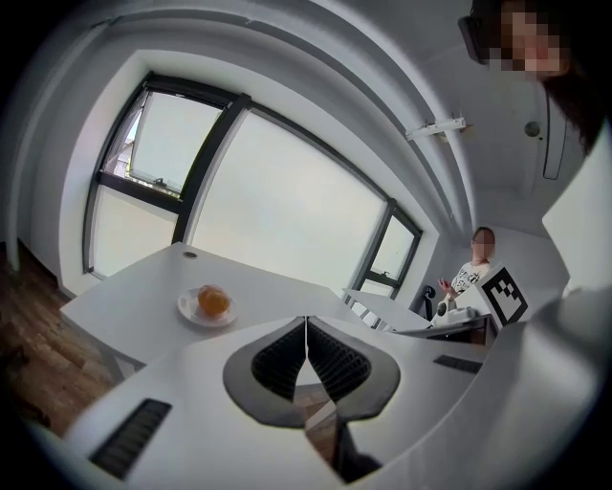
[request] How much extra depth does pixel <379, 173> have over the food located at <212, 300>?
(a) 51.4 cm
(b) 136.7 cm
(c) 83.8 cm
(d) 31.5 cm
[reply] (c) 83.8 cm
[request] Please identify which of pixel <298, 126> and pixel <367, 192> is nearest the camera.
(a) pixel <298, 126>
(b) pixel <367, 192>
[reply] (a) pixel <298, 126>
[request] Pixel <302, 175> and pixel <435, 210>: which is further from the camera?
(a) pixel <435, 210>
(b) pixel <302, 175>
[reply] (a) pixel <435, 210>
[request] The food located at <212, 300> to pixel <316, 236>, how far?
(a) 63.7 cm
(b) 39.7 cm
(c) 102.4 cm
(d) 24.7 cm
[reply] (c) 102.4 cm
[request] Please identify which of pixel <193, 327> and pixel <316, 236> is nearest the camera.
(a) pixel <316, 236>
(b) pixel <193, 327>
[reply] (b) pixel <193, 327>
